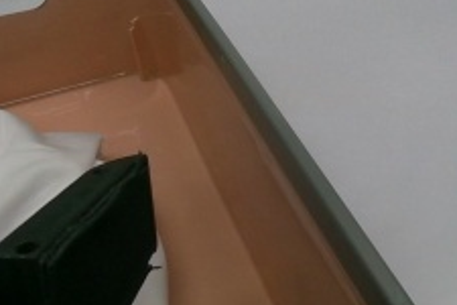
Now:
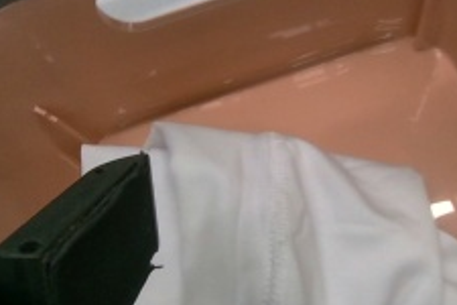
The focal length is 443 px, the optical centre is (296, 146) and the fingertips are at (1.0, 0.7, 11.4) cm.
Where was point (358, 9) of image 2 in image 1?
[85, 44]
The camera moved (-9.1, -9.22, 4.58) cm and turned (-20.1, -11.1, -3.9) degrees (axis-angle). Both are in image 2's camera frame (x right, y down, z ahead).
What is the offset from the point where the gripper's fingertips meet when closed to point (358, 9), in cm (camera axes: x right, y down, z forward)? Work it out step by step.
Match in image 1: (85, 44)
Lens distortion: small
With the camera's turn undone = (85, 44) rotated by (20.1, 11.1, 3.9) degrees = (172, -140)
Shift in x = 172 − 358 = -186 px
Pixels from centre = 172 − 296 = -124 px
Depth = (focal length × move right − pixels from centre × move ahead) / shift = (443 × (-9.1) − (-124) × 4.58) / (-186) = (-4031.3 − (-567.92)) / (-186) = -3463.38 / (-186) = 18.6 cm
Right of the camera = (x − centre x) × depth / focal length = (358 − 296) × 18.6 / 443 = 2.6 cm
Down from the camera = (y − centre y) × depth / focal length = (9 − 146) × 18.6 / 443 = -5.8 cm
From the fingertips = (right, down, depth) − fingertips = (2.6, -5.8, 18.6) − (1.0, 0.7, 11.4) = (1.6, -6.5, 7.2) cm
Is that point where the fingertips would close? no
